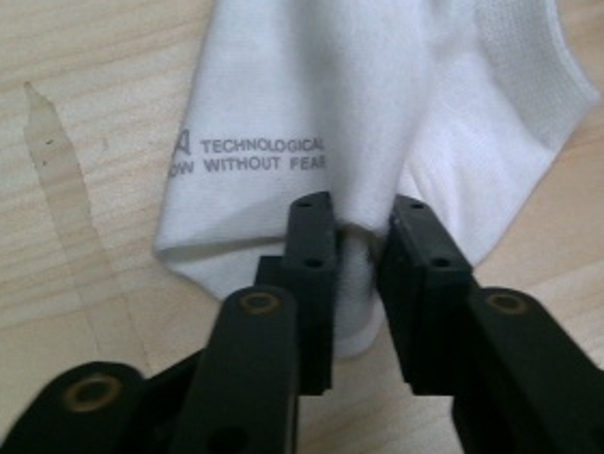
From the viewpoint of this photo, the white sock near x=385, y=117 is 9.3 centimeters away.
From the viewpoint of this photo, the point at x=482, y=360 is 6.5 centimeters away.
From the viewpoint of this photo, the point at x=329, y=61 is 9.5 centimeters away.
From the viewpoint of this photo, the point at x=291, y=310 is 7.1 centimeters away.
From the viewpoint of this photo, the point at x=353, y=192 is 9.3 centimeters away.
